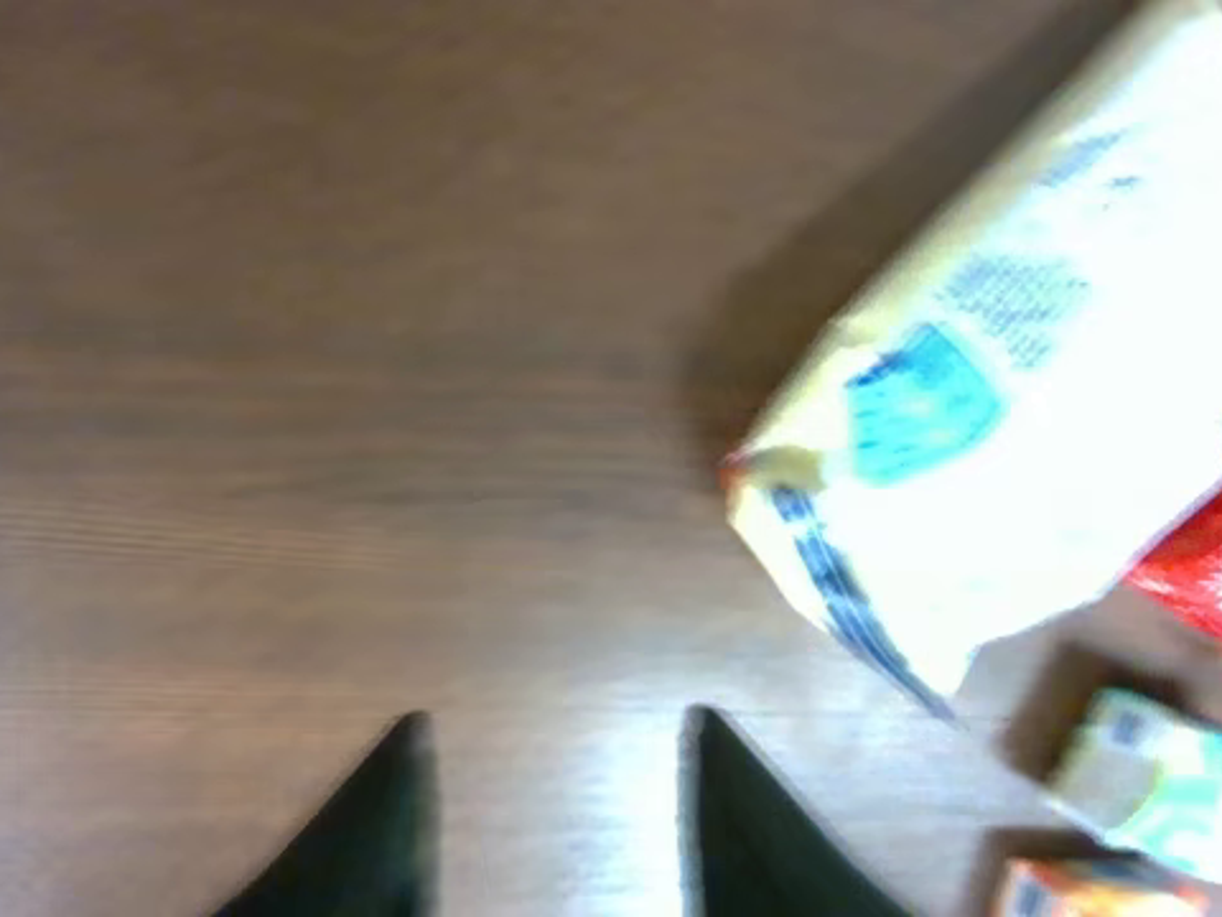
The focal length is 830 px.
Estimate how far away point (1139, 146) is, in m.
0.233
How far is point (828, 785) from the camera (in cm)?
29.2
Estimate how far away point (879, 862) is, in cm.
30.8
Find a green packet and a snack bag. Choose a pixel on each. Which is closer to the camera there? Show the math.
Green packet: pixel (1169, 785), depth ≈ 28.2 cm
Snack bag: pixel (1011, 416), depth ≈ 23.7 cm
Compare the depths: 23.7 < 28.2
Answer: snack bag
